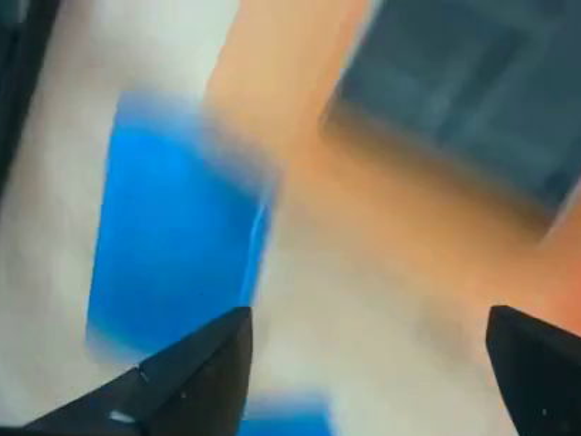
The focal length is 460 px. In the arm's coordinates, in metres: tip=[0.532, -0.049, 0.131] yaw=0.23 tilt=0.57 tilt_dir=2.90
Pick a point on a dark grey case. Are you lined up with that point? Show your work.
Dark grey case: pixel (510, 85)
Going straight down, the gripper lands at: (496, 268)
Gap right in the image ≈ 0.003 m
Gap up in the image ≈ 0.084 m
Image right, in the arm's axes = (cos(yaw), sin(yaw)) = (cos(0.23), sin(0.23)) = (0.974, 0.228)
Image up, in the arm's axes = (-sin(yaw), cos(yaw)) = (-0.228, 0.974)
Move = gap right × image right + gap up × image up = 0.003 × (0.974, 0.228) + 0.084 × (-0.228, 0.974) = (-0.016, 0.083) m
Goal = tip + move = (0.532, -0.049) + (-0.016, 0.083) = (0.516, 0.034) m
Length of the move = √((-0.016)² + 0.083²) = 0.085 m
Lined up (within 0.02 m)? 0.085 ≥ 0.02, so no
